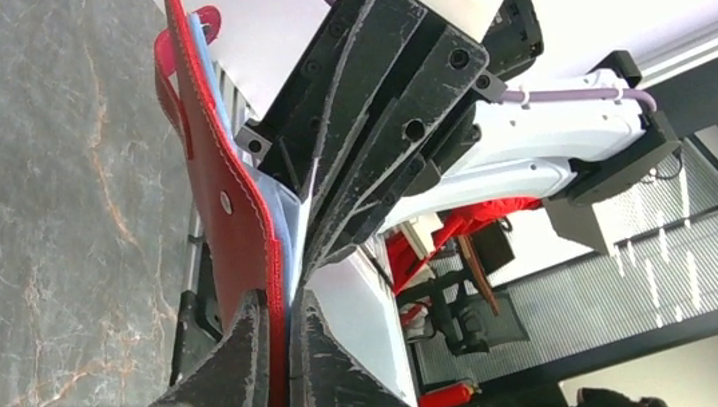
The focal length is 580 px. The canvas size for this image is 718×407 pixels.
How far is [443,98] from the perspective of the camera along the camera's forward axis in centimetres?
23.0

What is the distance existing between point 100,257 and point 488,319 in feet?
13.213

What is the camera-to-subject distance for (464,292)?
403.6cm

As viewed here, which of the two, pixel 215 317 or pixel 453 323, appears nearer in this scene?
pixel 215 317

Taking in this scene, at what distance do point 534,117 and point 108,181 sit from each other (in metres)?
0.313

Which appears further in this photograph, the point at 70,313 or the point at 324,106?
the point at 70,313

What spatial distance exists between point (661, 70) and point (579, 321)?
393.0cm

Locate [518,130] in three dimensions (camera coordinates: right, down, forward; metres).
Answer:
(0.111, -0.051, 0.427)

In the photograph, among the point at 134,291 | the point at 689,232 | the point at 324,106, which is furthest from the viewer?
the point at 689,232

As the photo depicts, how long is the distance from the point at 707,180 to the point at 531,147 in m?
4.902

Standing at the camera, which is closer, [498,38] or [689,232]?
[498,38]

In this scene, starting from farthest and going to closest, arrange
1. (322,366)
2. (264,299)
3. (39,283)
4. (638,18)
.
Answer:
(638,18) → (39,283) → (264,299) → (322,366)

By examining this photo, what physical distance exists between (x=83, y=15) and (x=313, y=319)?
455mm

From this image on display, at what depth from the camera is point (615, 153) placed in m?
0.512

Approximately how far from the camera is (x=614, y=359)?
4.223 meters

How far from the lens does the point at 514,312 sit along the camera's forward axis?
14.130 feet

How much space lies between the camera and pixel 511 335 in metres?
4.162

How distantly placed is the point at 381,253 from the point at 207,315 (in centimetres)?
76.8

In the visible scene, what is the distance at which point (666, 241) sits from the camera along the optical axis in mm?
4564

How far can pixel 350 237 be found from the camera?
26.4 centimetres

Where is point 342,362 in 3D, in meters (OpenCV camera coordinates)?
(-0.003, 0.026, 0.095)

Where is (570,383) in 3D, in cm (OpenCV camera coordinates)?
(148.1, 128.0, 423.5)

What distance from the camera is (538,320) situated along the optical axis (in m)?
4.466
